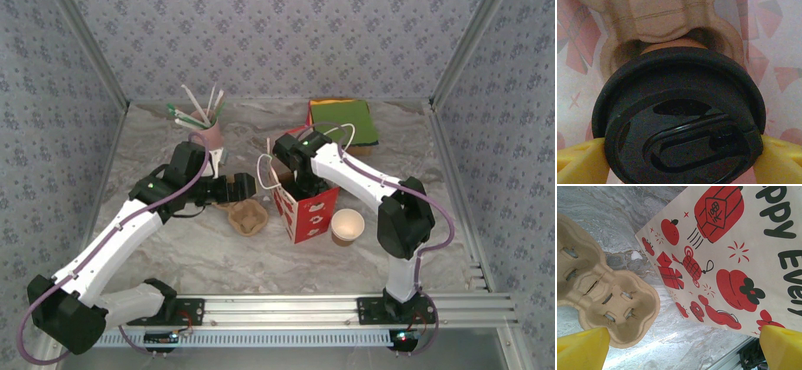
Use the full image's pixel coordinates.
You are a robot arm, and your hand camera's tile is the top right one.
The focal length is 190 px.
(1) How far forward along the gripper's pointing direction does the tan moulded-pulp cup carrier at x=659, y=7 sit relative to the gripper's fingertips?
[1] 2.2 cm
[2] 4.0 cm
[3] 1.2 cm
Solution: 2
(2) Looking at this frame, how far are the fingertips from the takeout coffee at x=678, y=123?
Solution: 2.4 cm
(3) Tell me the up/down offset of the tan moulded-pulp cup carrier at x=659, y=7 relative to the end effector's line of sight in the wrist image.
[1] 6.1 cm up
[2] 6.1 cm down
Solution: 1
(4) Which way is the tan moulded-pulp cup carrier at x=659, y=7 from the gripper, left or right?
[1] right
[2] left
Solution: 2
